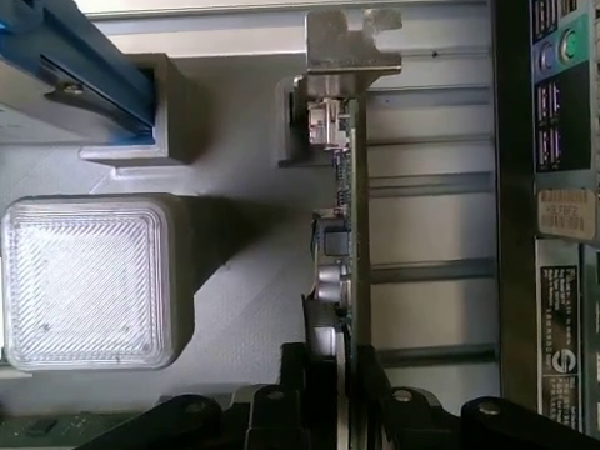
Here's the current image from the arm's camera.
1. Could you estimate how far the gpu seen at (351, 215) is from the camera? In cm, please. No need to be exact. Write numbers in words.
fifteen centimetres
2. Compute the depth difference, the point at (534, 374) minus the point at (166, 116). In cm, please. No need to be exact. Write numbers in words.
four centimetres
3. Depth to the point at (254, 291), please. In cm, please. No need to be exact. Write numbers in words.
twenty-two centimetres
